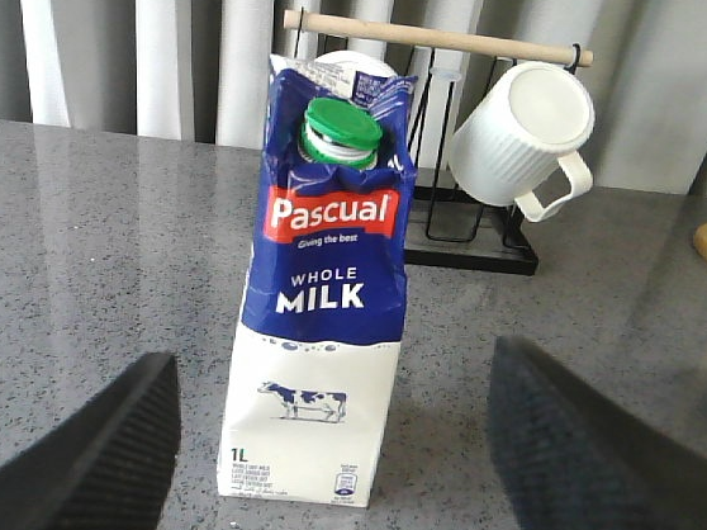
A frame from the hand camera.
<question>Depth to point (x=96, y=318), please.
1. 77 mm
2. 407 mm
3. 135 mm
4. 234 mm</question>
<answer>2</answer>
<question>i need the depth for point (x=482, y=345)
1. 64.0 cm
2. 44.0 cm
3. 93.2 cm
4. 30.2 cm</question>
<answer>2</answer>
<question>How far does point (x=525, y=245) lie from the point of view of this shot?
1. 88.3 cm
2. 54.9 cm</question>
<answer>2</answer>
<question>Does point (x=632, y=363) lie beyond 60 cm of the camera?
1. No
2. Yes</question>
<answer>1</answer>
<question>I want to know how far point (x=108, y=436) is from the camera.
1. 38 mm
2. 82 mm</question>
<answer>2</answer>
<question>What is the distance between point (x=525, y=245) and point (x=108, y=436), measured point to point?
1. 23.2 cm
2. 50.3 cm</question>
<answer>2</answer>
